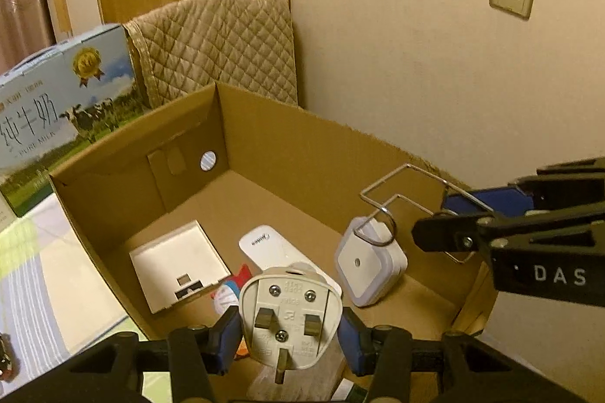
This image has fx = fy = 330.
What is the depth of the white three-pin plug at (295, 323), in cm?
15.1
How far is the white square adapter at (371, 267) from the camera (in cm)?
29.6
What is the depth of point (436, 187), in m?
0.228
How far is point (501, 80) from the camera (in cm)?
49.7
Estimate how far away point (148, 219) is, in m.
0.356
